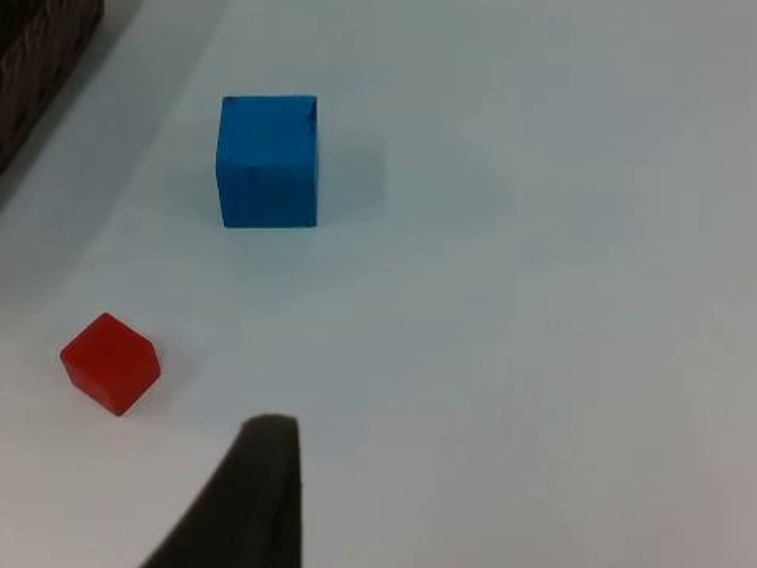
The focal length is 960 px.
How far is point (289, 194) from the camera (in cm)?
48.8
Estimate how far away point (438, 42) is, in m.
0.607
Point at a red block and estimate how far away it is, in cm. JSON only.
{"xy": [111, 362], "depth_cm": 42.6}
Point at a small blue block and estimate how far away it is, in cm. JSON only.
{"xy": [267, 153], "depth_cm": 47.3}
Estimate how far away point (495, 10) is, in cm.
62.8
